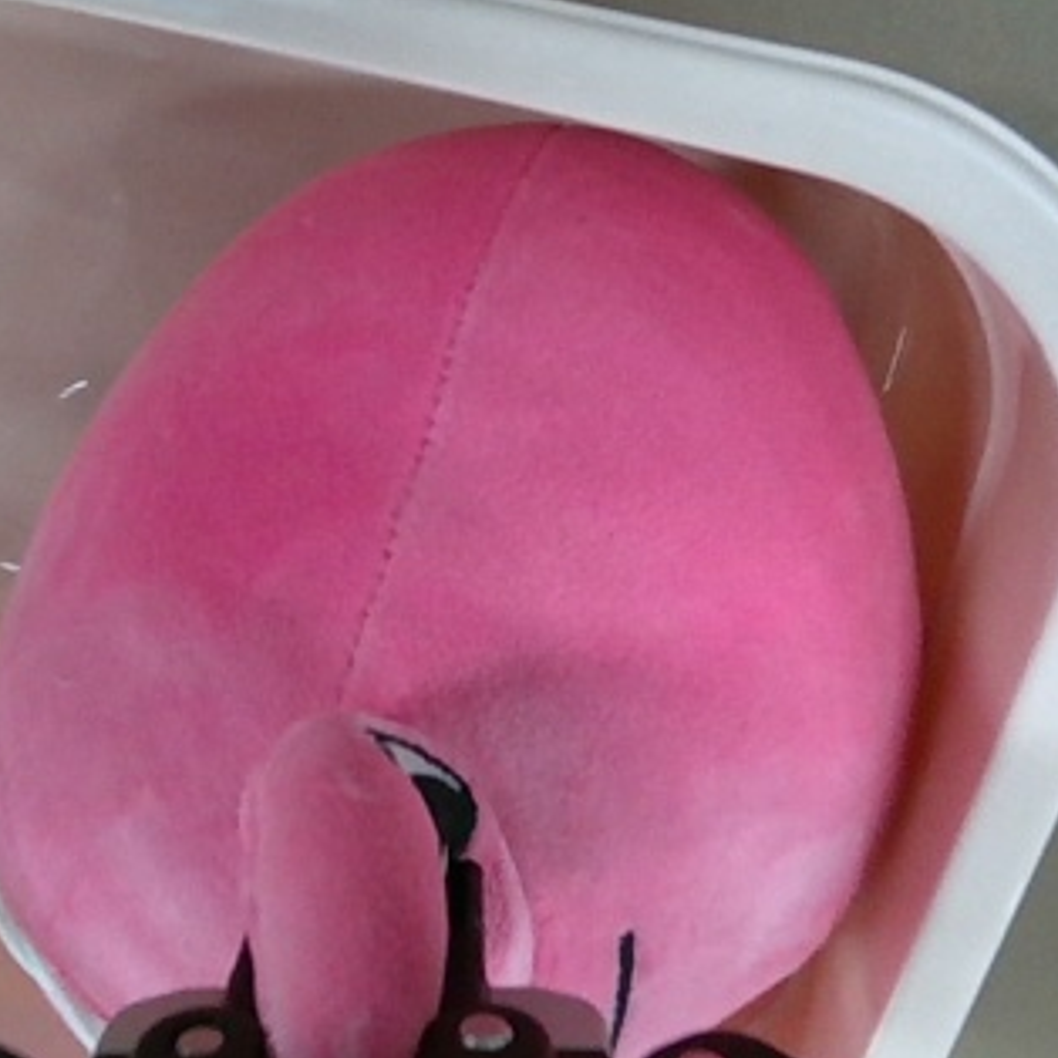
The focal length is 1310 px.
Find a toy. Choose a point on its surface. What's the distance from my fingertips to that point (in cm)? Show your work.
Where the fingertips would meet: at (373, 931), depth ≈ 16.4 cm
Toy: at (476, 534), depth ≈ 17.8 cm
Forward = object depth − fingertip depth = 17.8 − 16.4 = 1.4 cm
Right of the fingertips ≈ 1.3 cm
Down from the fingertips ≈ -4.9 cm
Straight-line distance = √(forward² + right² + down²) = √(1.4² + 1.3² + (-4.9)²) = 5.3 cm
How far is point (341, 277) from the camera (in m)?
0.20
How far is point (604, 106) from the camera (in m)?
0.16
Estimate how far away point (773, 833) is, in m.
0.18
